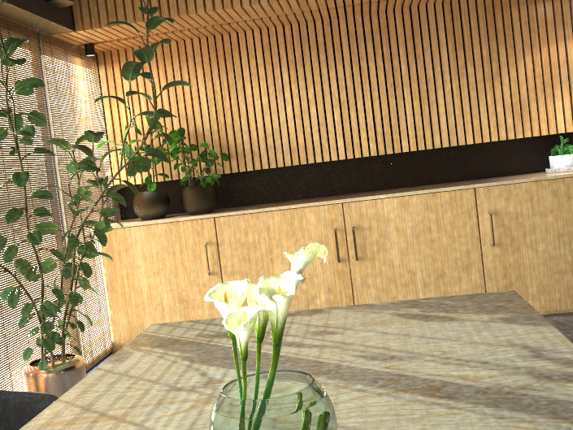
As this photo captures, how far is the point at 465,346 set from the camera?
2.63m

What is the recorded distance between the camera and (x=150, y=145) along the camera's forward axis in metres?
7.31

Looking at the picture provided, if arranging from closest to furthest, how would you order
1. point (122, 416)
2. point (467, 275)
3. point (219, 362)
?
point (122, 416) → point (219, 362) → point (467, 275)

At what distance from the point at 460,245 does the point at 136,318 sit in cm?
319

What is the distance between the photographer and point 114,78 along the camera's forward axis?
7565 mm

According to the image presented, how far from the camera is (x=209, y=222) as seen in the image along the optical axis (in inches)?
273

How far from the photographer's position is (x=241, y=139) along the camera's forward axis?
7.46m

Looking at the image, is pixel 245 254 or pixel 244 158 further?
pixel 244 158

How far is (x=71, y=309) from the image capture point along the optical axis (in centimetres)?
537

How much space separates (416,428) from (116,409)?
3.34 ft

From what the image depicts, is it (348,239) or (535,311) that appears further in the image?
(348,239)

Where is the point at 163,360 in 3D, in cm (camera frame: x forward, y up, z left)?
(294, -59, 50)

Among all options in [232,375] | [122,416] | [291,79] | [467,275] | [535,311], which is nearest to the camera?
[122,416]

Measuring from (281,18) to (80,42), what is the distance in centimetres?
195

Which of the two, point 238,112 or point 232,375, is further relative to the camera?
point 238,112

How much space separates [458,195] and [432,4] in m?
1.97

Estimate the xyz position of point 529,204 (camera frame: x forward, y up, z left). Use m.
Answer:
(6.60, 0.10, -2.22)

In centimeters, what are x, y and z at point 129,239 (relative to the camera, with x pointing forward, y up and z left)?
(704, -24, 153)

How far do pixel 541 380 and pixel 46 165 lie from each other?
4901mm

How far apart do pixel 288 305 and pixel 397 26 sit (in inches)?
239

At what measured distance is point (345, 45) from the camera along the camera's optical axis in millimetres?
7253

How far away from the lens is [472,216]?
667 centimetres

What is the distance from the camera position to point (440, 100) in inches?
283
